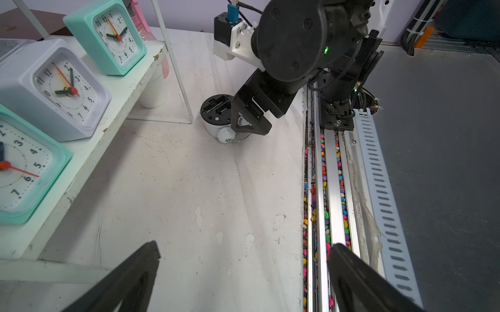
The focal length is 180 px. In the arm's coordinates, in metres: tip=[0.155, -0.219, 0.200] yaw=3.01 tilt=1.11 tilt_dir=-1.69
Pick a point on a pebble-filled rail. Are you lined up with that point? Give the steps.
Pebble-filled rail: at (325, 185)
Going straight down, the gripper lands at: (250, 277)
Offset right in the image ~ 0.143 m
Offset up in the image ~ 0.134 m
Image right, in the arm's axes = (cos(yaw), sin(yaw)) = (cos(3.01), sin(3.01)) = (-0.991, 0.131)
Image up, in the arm's axes = (-sin(yaw), cos(yaw)) = (-0.131, -0.991)
Move = offset right * image right + offset up * image up = 0.143 * (-0.991, 0.131) + 0.134 * (-0.131, -0.991) = (-0.159, -0.114) m
Goal = tip + move = (0.155, -0.219) + (-0.159, -0.114) = (-0.004, -0.333) m
Distance to move = sqrt((-0.159)**2 + (-0.114)**2) = 0.196 m
Lined up (within 0.02 m)? 0.196 >= 0.02, so no
